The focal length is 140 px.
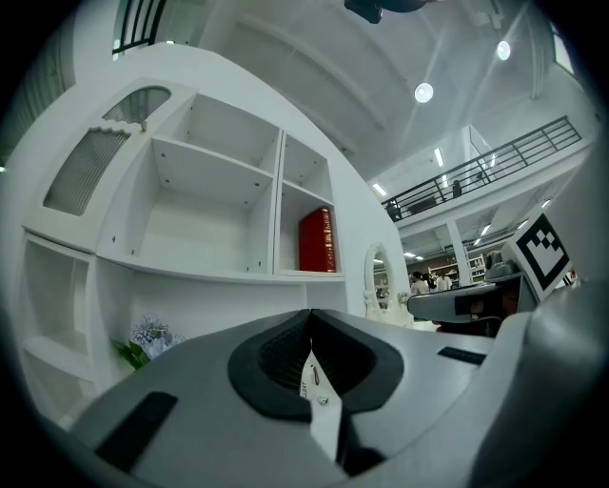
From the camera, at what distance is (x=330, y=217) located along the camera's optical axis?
596mm

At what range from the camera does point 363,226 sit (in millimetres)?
1257

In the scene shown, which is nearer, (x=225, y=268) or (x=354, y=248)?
(x=225, y=268)

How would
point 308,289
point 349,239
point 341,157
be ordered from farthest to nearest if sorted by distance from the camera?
1. point 341,157
2. point 349,239
3. point 308,289

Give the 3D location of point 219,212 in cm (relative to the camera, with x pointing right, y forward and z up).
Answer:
(-34.6, 51.7, 12.0)

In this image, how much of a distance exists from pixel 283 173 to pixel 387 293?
1.387 m

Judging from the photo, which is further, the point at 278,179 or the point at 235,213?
the point at 235,213

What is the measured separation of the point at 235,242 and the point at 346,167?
4.822 ft

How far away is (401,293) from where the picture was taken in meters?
1.434

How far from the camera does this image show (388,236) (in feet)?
5.448

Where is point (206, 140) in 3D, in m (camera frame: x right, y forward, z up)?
(-0.475, 0.515, 0.482)

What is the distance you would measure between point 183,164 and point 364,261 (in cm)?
119.9

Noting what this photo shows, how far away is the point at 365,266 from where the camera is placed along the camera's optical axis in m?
1.067

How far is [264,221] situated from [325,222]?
25.6 cm

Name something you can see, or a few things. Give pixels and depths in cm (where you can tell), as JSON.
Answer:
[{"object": "book", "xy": [317, 240], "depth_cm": 57.7}, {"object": "flowers", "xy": [147, 336]}]

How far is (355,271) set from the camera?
3.165ft

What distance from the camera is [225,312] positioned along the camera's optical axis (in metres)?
0.435

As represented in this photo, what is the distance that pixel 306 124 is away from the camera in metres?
1.234
